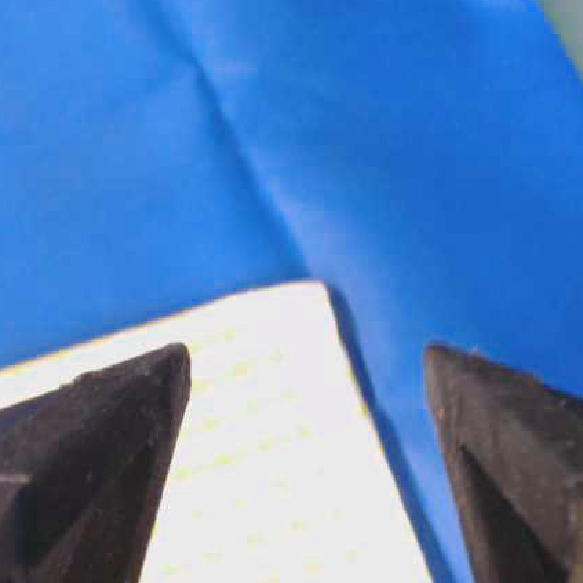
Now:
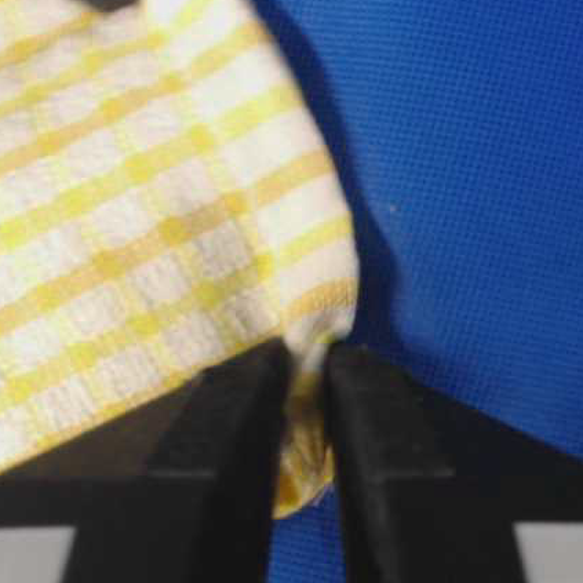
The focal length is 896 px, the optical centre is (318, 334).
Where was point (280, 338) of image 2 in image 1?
moved
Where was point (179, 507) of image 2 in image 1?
on the gripper
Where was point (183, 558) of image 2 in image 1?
on the gripper
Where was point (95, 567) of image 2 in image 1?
on the gripper
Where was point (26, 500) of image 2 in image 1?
on the gripper
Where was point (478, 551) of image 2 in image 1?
on the gripper
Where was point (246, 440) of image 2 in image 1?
on the gripper
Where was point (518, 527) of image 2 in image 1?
on the gripper
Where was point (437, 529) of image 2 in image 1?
on the gripper
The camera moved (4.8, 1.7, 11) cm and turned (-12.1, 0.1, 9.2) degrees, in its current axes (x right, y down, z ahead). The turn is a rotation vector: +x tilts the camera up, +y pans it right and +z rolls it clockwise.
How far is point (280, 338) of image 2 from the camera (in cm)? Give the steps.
In image 1: it moved, so can't triangulate
Depth ~ 15.4 cm
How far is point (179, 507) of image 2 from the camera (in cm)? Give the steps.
In image 1: it moves with the camera, so can't triangulate
Depth ~ 8.3 cm
